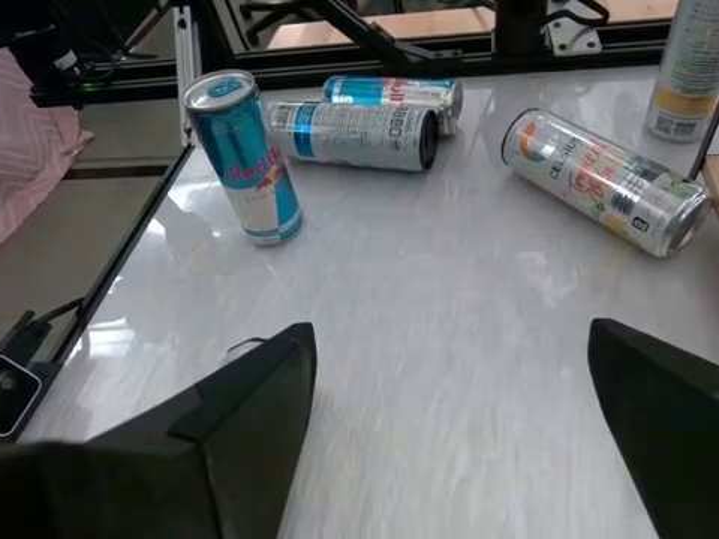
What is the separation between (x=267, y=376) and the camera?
80mm

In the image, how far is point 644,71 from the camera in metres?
0.493

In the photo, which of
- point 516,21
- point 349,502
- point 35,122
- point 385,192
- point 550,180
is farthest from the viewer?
point 35,122

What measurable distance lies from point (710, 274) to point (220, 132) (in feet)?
1.176

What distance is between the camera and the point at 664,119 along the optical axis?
15.71 inches

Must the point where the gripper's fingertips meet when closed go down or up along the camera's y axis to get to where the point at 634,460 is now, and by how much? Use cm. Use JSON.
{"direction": "down", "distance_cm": 1.8}

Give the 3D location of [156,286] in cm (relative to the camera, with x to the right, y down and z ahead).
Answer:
(-17.0, 1.4, 42.7)

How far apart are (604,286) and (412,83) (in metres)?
0.259

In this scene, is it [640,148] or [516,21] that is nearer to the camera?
[640,148]

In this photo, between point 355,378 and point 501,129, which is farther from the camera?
point 501,129

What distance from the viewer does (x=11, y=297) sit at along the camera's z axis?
1717mm

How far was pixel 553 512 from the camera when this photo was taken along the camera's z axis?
251mm

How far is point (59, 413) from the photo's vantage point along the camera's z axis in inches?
14.28

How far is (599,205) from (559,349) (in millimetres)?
113

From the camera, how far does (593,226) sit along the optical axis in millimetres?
369

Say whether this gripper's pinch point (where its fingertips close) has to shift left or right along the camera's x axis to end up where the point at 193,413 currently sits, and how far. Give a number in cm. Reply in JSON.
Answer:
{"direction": "left", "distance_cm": 4.3}

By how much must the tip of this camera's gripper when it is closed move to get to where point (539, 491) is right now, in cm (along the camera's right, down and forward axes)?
(7.9, 10.5, 15.1)

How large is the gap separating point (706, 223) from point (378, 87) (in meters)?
0.308

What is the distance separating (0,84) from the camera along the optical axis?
1.985 metres

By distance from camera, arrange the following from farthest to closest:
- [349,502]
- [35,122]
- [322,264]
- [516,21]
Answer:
1. [35,122]
2. [516,21]
3. [322,264]
4. [349,502]

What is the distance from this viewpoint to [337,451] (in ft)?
0.985

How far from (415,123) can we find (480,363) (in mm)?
215

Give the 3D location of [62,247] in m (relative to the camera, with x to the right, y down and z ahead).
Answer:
(-1.062, -0.078, 1.841)

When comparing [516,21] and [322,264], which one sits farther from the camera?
[516,21]

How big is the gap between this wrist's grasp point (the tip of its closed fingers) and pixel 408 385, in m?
0.218

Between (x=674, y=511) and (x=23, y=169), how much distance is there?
245.5 cm

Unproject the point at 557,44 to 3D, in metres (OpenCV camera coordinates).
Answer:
(0.220, -0.250, 0.514)
